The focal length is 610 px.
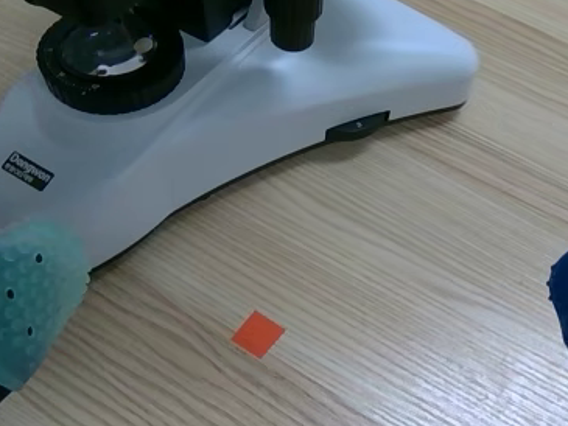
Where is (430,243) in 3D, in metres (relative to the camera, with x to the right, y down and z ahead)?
(0.084, 0.017, 0.342)

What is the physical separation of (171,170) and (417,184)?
0.15m

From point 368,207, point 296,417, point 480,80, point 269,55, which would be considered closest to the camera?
point 296,417

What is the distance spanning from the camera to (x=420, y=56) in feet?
1.19

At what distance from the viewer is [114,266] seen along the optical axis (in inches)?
12.95

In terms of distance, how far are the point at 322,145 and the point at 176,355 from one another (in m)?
0.16

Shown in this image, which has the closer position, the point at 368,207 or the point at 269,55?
the point at 269,55

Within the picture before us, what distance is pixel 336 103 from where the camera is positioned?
34.5 centimetres

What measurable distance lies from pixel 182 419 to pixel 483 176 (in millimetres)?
226

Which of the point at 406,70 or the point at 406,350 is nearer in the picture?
the point at 406,350

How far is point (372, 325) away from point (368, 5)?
0.19 metres

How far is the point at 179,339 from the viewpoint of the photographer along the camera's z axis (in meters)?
0.31

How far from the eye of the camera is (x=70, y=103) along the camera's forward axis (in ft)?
0.95

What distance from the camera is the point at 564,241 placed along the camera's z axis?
344mm

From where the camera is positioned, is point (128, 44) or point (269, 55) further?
point (269, 55)

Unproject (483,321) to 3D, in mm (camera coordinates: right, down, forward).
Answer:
(106, 58, 313)

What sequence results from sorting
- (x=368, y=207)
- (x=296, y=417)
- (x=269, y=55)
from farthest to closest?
(x=368, y=207) > (x=269, y=55) > (x=296, y=417)

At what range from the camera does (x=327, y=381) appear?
0.29 meters

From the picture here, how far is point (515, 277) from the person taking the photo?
0.33m

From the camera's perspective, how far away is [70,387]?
292mm

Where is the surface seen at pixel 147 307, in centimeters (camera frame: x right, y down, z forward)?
(-6.8, 4.8, 31.6)

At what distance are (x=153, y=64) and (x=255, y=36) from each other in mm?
64

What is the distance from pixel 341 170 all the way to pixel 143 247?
0.405 ft
